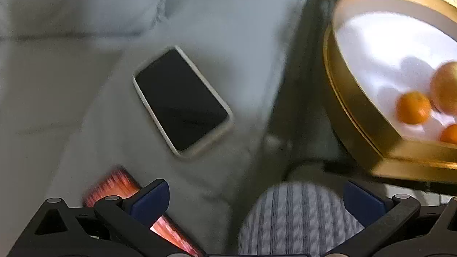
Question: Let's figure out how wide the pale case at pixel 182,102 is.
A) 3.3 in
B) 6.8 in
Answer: A

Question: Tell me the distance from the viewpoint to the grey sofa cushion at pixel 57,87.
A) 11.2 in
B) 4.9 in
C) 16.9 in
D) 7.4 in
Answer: C

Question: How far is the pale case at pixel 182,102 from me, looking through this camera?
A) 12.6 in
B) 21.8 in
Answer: A

